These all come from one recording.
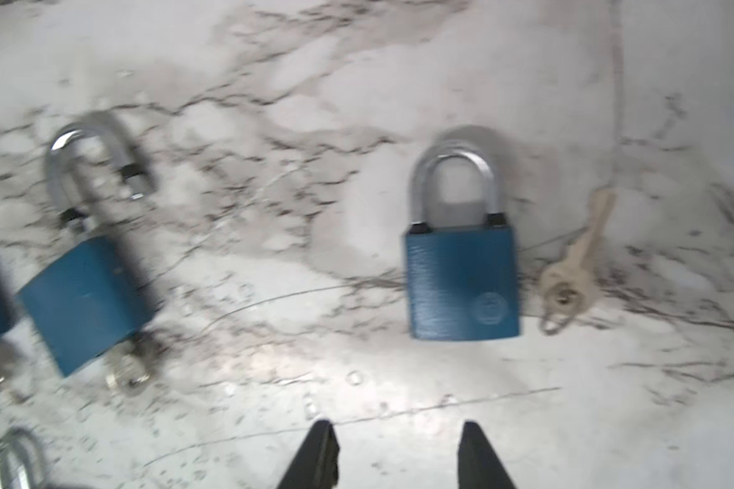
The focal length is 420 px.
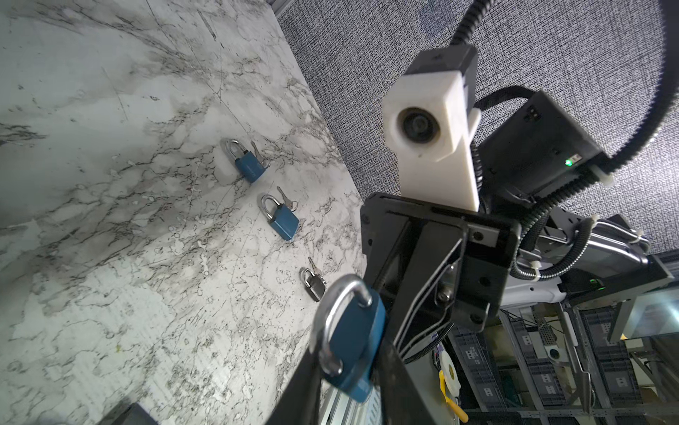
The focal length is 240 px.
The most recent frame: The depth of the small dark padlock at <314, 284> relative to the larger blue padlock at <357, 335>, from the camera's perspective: farther.
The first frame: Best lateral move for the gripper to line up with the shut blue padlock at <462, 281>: right.
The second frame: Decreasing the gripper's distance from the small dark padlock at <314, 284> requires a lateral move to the left.
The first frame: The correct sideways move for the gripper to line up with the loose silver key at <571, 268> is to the right.
